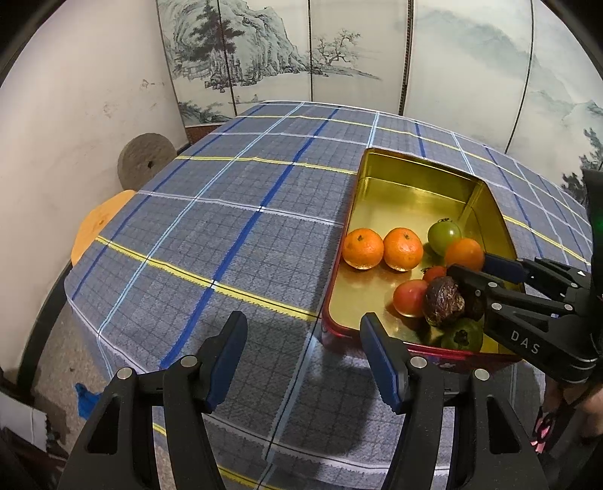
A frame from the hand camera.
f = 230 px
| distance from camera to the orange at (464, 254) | 161 millimetres. |
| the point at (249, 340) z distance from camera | 174 millimetres. |
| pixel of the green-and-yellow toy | No green-and-yellow toy visible. |
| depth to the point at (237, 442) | 120 millimetres. |
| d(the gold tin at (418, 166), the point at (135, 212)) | 414 millimetres. |
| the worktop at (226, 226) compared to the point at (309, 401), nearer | The point at (309, 401). |
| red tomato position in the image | (410, 298) |
